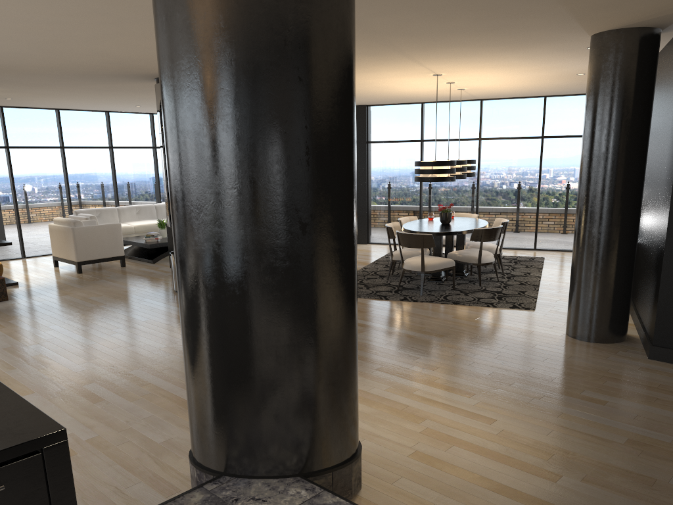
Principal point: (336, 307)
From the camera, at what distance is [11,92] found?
27.5 feet

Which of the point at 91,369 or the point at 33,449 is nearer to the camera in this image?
the point at 33,449

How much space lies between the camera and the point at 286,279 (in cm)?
261

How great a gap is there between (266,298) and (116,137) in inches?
426

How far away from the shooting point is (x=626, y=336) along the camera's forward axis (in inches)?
218

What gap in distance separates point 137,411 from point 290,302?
2095 mm

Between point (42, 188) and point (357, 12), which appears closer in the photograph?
point (357, 12)

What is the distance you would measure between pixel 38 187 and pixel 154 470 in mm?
9508

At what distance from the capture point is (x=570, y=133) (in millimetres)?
10217

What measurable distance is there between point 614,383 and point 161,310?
195 inches

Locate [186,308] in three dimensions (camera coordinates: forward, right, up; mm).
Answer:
(2761, -715, -3)

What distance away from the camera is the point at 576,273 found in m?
5.52

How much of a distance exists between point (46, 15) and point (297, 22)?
2.68 meters

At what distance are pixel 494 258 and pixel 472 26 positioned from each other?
12.8 ft

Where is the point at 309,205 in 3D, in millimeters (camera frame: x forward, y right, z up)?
(2558, -120, 452)

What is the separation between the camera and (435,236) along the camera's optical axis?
26.5ft

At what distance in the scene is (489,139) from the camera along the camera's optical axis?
1069 centimetres

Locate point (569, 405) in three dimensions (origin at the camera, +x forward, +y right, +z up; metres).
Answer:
(4.13, 1.66, -0.69)

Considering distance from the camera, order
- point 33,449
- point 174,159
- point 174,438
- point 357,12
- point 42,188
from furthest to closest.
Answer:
point 42,188, point 357,12, point 174,438, point 174,159, point 33,449

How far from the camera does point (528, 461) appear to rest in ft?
11.1

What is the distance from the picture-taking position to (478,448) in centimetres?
354

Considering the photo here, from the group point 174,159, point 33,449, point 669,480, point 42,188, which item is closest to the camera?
point 33,449

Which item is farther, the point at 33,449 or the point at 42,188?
the point at 42,188
